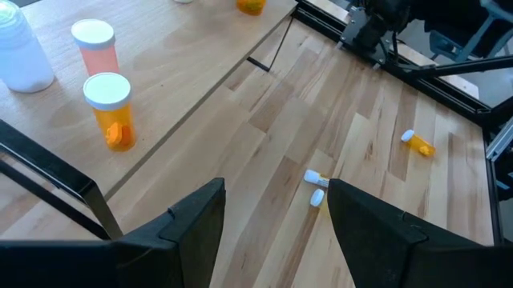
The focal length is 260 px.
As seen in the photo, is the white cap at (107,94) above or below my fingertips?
above
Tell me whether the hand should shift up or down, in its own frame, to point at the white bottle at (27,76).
up
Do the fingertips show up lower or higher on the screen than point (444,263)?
higher
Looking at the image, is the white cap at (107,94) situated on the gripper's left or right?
left
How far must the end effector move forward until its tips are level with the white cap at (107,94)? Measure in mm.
61
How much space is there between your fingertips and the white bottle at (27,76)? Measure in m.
0.217
